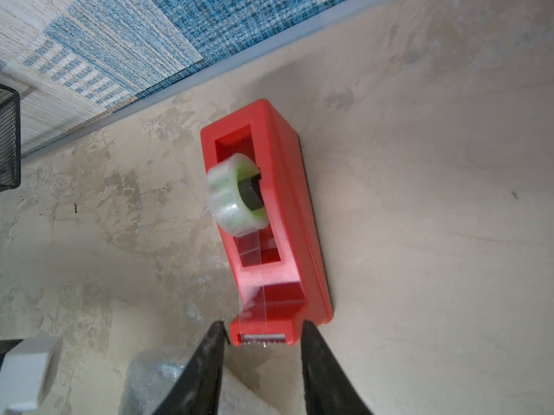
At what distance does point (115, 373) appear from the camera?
0.920 feet

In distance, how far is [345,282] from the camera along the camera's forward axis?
188 mm

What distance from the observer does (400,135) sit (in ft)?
0.60

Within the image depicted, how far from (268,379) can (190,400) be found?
17.4 centimetres

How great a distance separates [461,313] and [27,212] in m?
0.66

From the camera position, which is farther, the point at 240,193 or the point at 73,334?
the point at 73,334

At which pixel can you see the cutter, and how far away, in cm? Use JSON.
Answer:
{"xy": [263, 337], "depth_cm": 13.9}

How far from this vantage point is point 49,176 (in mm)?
399

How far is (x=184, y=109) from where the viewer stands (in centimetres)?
27.7

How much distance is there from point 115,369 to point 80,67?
0.36m

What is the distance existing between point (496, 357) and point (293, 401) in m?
0.14

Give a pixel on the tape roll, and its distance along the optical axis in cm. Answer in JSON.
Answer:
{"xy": [237, 195], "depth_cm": 14.2}

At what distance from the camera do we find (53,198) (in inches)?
15.17

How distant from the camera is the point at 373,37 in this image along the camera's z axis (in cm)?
19.8

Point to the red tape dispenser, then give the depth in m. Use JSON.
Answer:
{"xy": [273, 223], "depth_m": 0.150}

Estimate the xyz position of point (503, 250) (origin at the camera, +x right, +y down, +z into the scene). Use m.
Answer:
(0.141, 0.025, 0.155)

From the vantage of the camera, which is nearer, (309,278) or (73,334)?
(309,278)

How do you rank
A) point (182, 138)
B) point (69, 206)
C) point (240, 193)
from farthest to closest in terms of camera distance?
1. point (69, 206)
2. point (182, 138)
3. point (240, 193)

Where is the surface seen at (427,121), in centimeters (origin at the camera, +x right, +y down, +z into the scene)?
(10.9, -5.9, 17.7)

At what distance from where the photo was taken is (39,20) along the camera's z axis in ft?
0.73
